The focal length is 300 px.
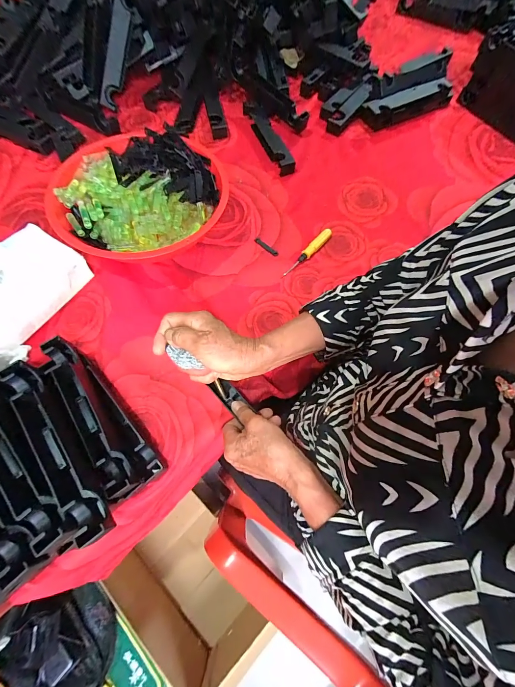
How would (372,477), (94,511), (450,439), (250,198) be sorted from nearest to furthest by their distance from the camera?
(450,439), (372,477), (94,511), (250,198)

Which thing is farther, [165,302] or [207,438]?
[165,302]

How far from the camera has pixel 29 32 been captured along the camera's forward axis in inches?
22.88

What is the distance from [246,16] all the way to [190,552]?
121.3 cm

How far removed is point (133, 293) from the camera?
42.6 cm

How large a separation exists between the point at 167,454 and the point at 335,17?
0.89m

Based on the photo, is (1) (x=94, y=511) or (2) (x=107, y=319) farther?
(2) (x=107, y=319)

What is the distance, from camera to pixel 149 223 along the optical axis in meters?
0.45

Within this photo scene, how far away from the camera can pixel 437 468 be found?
174mm

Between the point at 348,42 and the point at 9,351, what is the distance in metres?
0.89

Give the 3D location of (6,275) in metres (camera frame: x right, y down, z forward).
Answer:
(-0.311, -0.084, 0.367)

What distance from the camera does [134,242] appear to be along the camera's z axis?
45.4 cm

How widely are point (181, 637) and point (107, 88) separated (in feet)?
3.86

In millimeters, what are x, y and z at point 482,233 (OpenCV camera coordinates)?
(171, -83, 224)

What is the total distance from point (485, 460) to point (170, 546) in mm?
846

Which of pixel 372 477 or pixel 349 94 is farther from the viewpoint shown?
pixel 349 94

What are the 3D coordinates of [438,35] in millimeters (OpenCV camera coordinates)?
(447, -759, 729)

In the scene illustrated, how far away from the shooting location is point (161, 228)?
452 mm

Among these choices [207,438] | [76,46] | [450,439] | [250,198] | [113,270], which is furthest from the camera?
[76,46]

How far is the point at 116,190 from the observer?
17.63 inches

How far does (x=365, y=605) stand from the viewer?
240 millimetres

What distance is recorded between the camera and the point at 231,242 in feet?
1.58

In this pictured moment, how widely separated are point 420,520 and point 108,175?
55.5 cm
